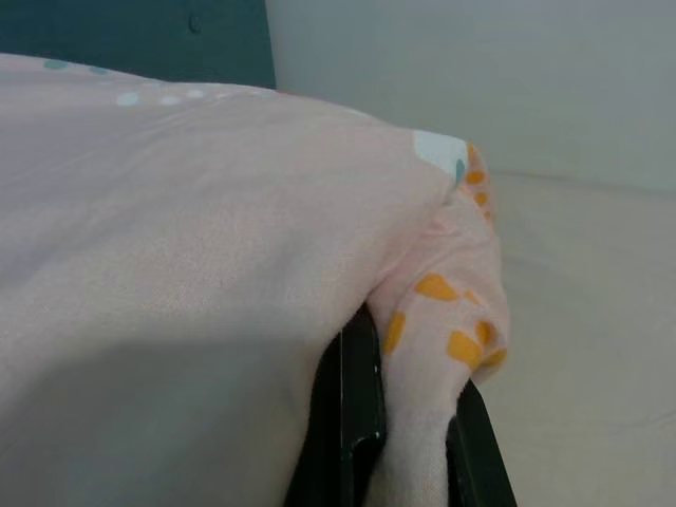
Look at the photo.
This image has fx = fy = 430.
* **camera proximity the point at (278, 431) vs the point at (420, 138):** The point at (278, 431)
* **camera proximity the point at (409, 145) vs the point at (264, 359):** The point at (264, 359)
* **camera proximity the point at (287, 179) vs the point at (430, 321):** The point at (430, 321)
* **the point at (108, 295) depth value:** 8 cm
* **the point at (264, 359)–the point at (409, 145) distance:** 7 cm
